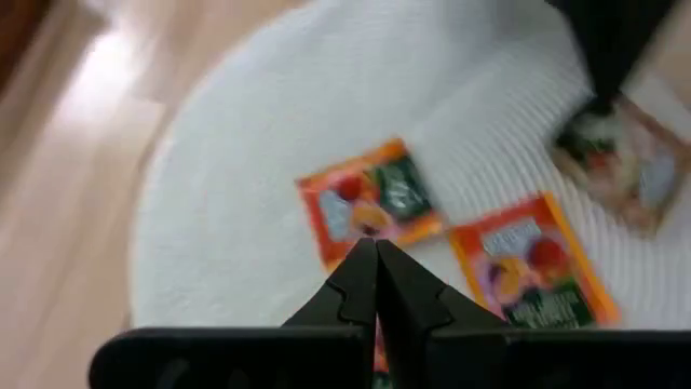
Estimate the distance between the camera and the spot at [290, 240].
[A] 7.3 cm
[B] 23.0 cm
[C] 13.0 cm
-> B
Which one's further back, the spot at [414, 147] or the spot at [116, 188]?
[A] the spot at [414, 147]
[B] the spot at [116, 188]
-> B
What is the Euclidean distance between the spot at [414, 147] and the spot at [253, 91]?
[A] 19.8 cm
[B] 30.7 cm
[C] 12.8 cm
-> C
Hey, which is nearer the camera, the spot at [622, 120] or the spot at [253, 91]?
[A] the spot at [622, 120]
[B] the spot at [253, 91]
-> A
